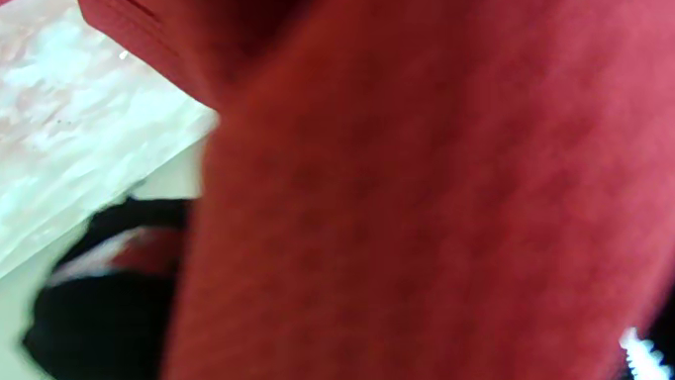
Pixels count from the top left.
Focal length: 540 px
[request] For this image, determine the depth of the spot at (21,47).
[reply] About 25 cm.
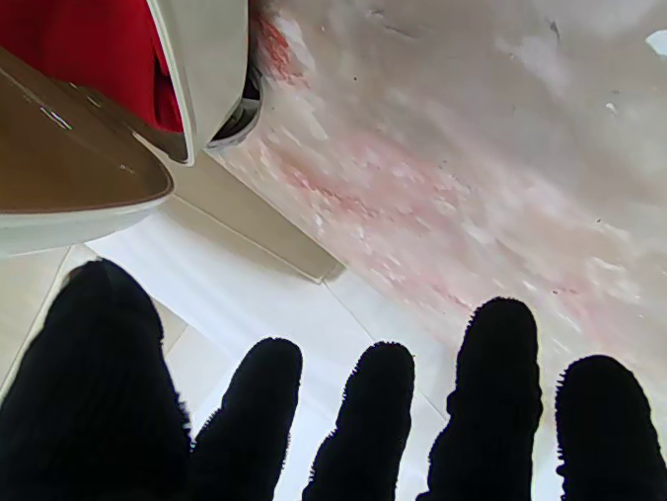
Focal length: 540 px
[request] For this image, determine the depth of the shirt at pixel (43,10).
[reply] About 23 cm.
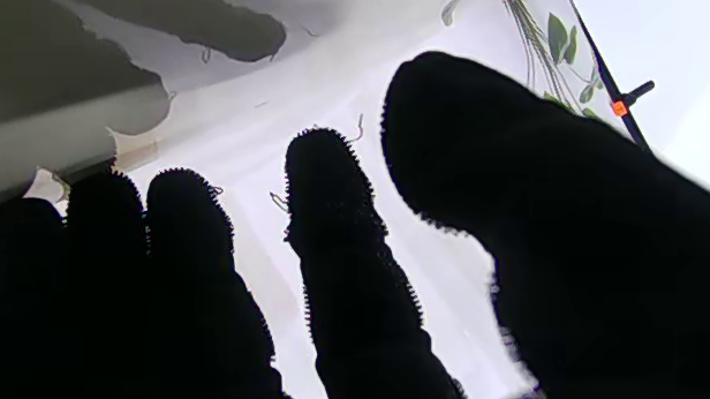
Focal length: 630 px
[request] For this image, determine the depth of the spot at (285,315).
[reply] About 51 cm.
